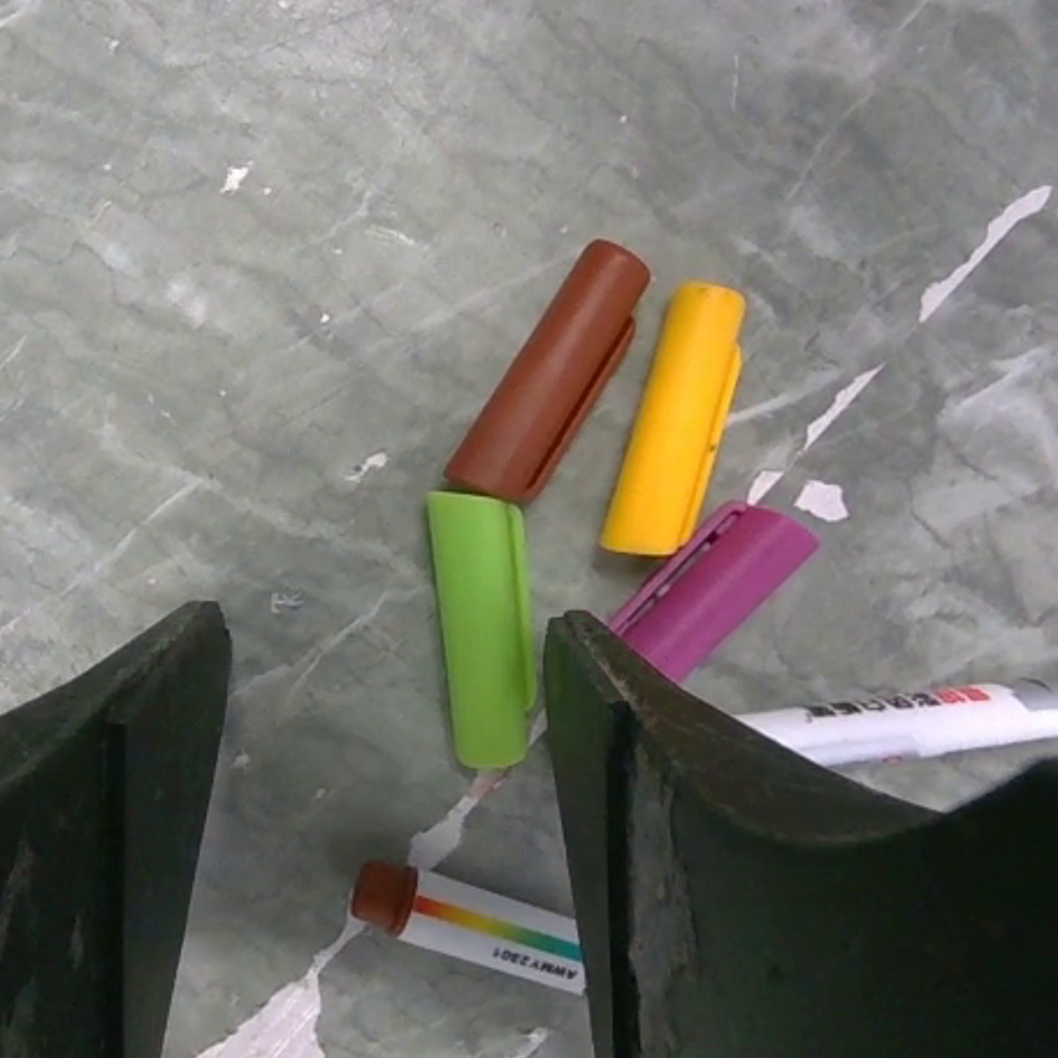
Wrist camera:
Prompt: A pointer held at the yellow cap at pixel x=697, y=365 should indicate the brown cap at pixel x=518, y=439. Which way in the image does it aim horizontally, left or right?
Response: left

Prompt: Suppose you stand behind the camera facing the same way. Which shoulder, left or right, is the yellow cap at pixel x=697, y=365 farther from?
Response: left

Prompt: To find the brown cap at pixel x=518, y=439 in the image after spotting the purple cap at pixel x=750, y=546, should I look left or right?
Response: left

